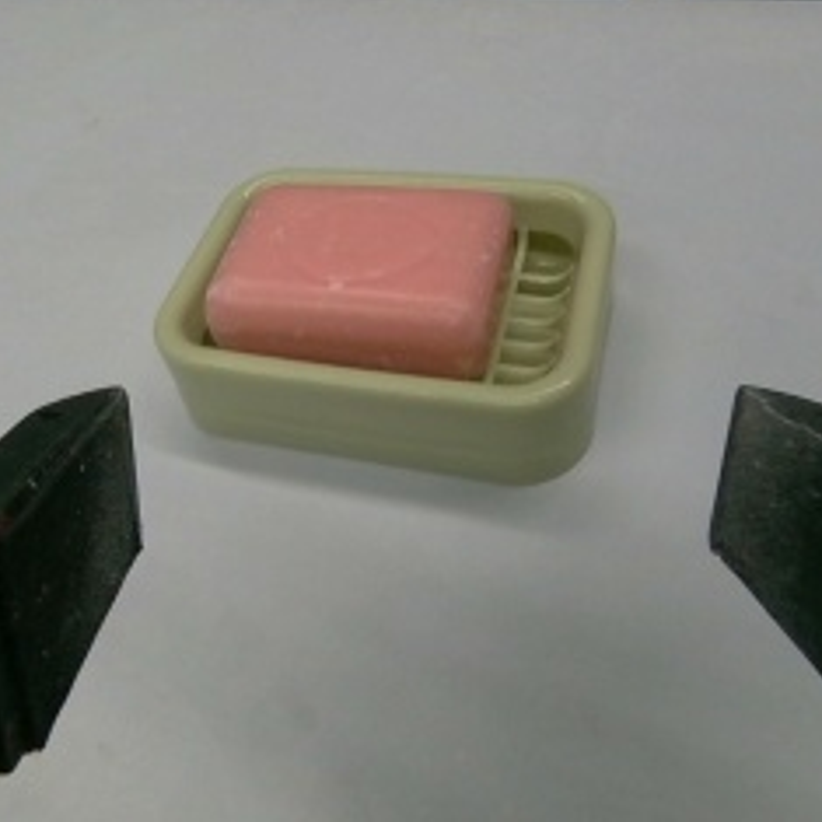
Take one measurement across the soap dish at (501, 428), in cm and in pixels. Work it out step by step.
Actual span ≈ 12.1 cm
Edge pixels: (175, 282), (602, 342)
Span in pixels = √((602 − 175)² + (342 − 282)²) = 431 px
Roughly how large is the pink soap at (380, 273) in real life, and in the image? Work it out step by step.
Actual span ≈ 7.5 cm
Edge pixels: (226, 254), (500, 289)
Span in pixels = √((500 − 226)² + (289 − 254)²) = 276 px
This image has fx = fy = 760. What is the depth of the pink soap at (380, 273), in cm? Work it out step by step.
Distance = focal length × actual span ÷ span in pixels = 760 × 7.5 ÷ 276 = 20.7 cm
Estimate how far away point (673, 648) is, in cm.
17.0
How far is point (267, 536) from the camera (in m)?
0.206
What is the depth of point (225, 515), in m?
0.212
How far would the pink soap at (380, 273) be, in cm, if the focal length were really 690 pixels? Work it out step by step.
Distance = focal length × actual span ÷ span in pixels = 690 × 7.5 ÷ 276 = 18.8 cm
